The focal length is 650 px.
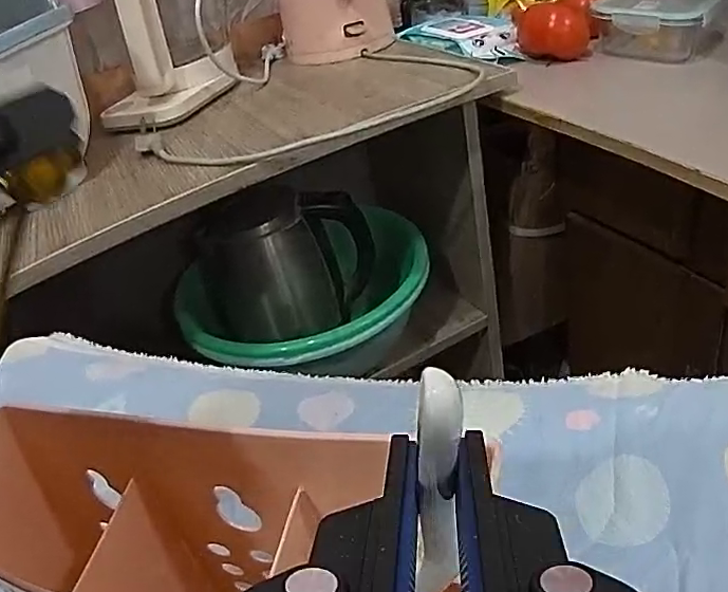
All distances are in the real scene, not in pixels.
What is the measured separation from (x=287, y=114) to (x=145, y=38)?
197mm

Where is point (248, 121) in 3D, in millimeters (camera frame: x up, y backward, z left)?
(188, -689, 127)

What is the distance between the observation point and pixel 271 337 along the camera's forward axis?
2.766ft

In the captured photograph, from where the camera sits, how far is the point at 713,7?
685 millimetres

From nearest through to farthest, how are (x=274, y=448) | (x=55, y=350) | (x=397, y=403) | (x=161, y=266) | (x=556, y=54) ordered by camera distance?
(x=274, y=448), (x=397, y=403), (x=55, y=350), (x=556, y=54), (x=161, y=266)

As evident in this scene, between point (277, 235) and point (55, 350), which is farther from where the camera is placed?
point (277, 235)

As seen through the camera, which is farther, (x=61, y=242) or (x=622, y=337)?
(x=622, y=337)

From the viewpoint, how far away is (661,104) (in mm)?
605

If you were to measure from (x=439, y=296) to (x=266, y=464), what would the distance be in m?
0.742

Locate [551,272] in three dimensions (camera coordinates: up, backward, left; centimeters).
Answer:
(3.5, -94.5, -27.6)

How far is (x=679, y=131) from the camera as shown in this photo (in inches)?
21.65

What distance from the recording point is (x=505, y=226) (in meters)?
0.918

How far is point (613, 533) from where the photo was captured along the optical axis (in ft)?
0.886

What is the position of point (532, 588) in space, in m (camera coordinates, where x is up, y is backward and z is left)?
(-0.036, -0.074, -0.020)

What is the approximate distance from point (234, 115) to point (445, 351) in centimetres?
43.8

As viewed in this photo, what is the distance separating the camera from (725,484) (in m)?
0.270

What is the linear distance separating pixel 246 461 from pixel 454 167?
65.3 centimetres

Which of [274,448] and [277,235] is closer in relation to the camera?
[274,448]

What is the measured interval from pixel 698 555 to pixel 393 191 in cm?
73.7

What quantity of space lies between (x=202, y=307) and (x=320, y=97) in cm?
33.5

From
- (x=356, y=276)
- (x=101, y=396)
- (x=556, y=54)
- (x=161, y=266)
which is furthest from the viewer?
(x=161, y=266)

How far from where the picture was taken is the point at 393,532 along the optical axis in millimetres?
91

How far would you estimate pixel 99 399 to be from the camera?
416 mm
